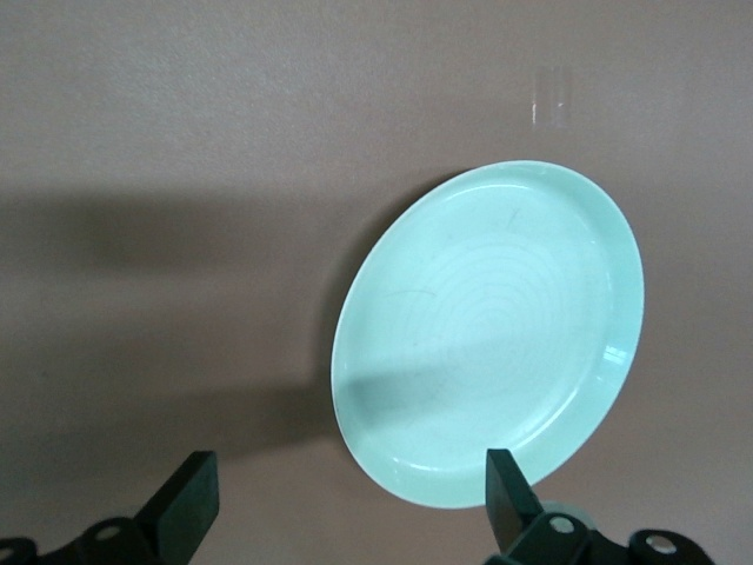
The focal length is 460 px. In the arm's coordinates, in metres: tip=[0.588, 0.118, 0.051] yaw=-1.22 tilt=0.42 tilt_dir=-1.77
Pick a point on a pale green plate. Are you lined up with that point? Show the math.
Pale green plate: pixel (490, 337)
Spot straight below the gripper: (314, 385)
Error right in the picture ≈ 0.097 m
Error up in the picture ≈ 0.008 m
Picture right, in the arm's axes = (cos(yaw), sin(yaw)) = (cos(-1.22), sin(-1.22)) = (0.344, -0.939)
Picture up, in the arm's axes = (-sin(yaw), cos(yaw)) = (0.939, 0.344)
Move = error right * picture right + error up * picture up = 0.097 * (0.344, -0.939) + 0.008 * (0.939, 0.344) = (0.041, -0.088) m
Target = tip + move = (0.588, 0.118) + (0.041, -0.088) = (0.629, 0.030) m
Length of the move = sqrt(0.041^2 + (-0.088)^2) = 0.097 m
Lined up (within 0.02 m)? 0.097 >= 0.02, so no
